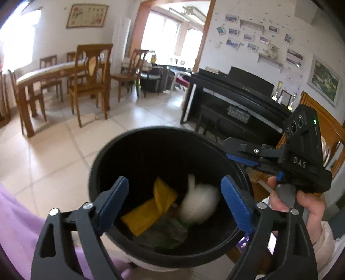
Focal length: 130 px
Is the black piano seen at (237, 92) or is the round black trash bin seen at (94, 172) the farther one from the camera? black piano
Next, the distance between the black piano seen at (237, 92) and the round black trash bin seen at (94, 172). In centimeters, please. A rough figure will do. 143
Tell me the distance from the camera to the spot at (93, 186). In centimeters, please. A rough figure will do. 14
